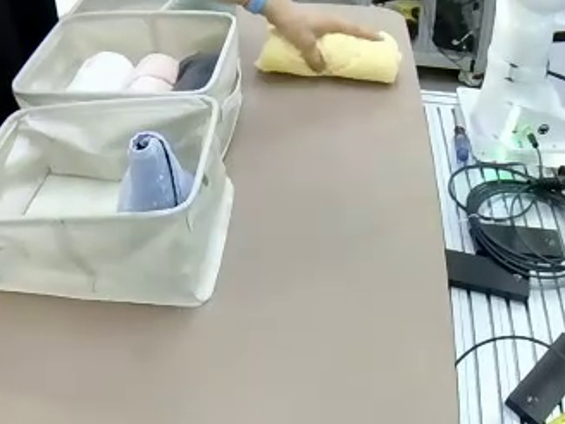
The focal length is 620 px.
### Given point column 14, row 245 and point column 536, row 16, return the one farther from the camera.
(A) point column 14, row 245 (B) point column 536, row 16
B

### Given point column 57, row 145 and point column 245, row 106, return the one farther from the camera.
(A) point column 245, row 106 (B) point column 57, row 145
A

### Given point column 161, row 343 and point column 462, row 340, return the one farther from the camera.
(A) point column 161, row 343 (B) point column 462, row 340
B

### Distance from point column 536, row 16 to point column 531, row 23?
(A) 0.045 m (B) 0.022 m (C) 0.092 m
B

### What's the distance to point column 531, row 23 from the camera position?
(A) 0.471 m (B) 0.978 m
B

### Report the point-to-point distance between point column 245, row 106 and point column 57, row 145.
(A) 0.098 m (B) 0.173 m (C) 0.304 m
C

